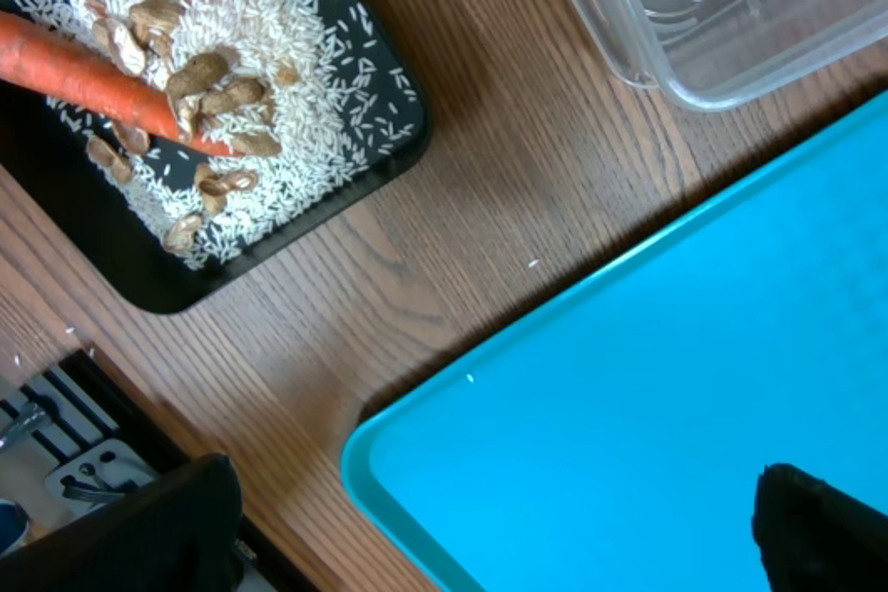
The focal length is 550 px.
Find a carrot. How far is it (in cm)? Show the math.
Pixel: (22, 54)
Opposite edges: (87, 107), (105, 61)
Span in the image = √((105 - 87)² + (107 - 61)²) = 49 px
Actual span ≈ 2.4 cm
Depth = focal length · actual span / span in the image = 550 · 2.4 / 49 = 26.9 cm
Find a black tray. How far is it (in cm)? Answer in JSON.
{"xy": [7, 116], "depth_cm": 27.3}
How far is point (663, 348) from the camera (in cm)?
32.1
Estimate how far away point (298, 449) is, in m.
0.354
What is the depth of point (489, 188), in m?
0.291
